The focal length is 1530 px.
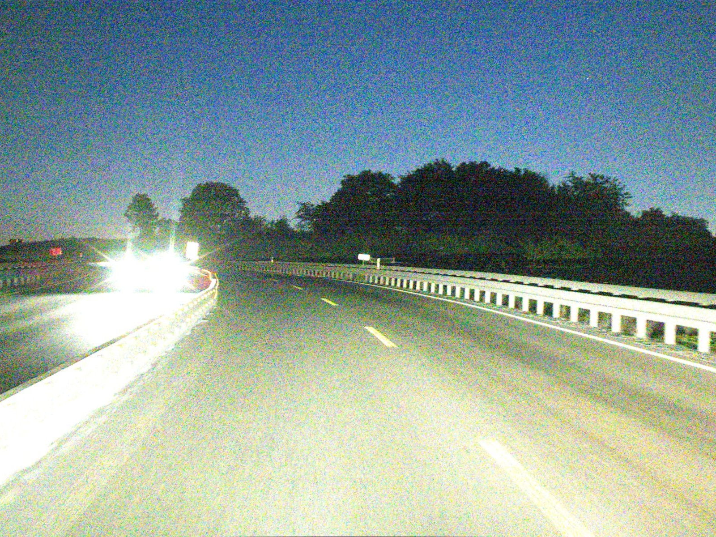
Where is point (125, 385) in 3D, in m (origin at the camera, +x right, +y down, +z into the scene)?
(-2.33, 1.16, 15.35)

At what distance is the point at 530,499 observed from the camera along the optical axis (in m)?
9.40

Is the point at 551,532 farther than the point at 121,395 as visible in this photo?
No

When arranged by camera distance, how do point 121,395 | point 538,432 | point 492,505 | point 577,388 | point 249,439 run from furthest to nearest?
1. point 577,388
2. point 121,395
3. point 538,432
4. point 249,439
5. point 492,505

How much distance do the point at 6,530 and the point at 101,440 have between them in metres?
3.71

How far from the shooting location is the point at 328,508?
9104mm

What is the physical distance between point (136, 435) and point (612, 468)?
3.85 m

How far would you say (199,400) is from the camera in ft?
49.5

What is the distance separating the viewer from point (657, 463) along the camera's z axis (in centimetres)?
1107

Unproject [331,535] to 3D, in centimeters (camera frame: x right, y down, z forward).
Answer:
(-14, 142, 821)

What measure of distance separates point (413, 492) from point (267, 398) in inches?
227

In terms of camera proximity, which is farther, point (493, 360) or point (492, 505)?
point (493, 360)

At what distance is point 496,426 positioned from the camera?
43.3 feet

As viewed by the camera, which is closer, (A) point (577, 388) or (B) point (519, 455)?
(B) point (519, 455)

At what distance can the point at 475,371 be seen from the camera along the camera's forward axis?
18.9 m

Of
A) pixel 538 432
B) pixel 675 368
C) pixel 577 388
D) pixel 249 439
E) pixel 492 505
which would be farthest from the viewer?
pixel 675 368

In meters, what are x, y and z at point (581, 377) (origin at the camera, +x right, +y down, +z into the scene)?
(2.66, 1.29, 18.24)

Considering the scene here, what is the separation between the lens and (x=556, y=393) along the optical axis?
16.3 meters

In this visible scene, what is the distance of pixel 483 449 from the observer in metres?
11.6

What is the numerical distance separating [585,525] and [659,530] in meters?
0.40

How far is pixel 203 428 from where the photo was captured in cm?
1277

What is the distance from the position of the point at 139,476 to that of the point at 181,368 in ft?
29.4

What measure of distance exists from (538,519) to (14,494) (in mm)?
3157
